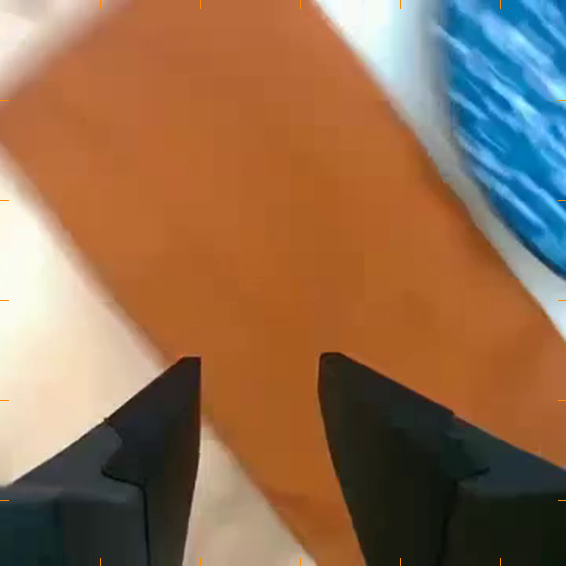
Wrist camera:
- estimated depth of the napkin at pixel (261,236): 18.3 centimeters.
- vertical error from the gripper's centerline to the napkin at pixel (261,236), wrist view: 1.0 centimeters up.
